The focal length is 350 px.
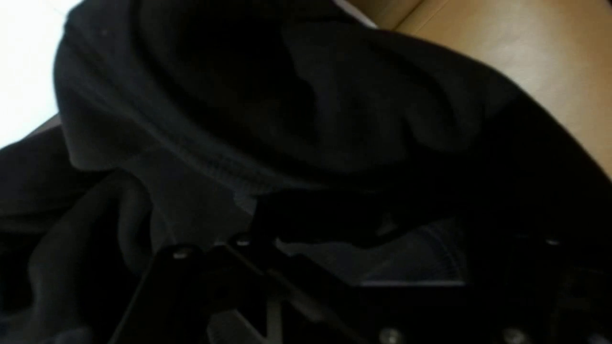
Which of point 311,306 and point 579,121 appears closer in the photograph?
point 311,306

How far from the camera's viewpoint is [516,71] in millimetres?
360

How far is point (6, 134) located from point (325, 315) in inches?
15.26

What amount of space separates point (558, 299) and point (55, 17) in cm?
50.8

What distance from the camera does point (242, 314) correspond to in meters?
0.114

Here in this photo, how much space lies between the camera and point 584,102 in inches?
13.65

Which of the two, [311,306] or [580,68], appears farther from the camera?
[580,68]

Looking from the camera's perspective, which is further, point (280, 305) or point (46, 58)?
point (46, 58)

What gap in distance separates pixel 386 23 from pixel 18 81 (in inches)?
15.40

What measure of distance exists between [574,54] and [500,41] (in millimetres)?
71

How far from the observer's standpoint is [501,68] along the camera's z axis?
364 millimetres

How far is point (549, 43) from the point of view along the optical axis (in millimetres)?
357

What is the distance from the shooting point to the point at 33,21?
1.255 feet

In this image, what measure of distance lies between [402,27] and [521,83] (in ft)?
0.459

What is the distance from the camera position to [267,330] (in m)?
0.101

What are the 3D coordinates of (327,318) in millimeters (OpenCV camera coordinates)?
(4, 32, 77)

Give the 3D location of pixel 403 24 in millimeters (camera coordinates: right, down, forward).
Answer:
(109, -169, 399)

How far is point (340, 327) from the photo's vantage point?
74mm

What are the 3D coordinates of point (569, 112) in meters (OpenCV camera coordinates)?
(0.260, -0.060, 0.349)

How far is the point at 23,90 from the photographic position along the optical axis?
1.152 ft

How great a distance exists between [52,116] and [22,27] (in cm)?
11.0
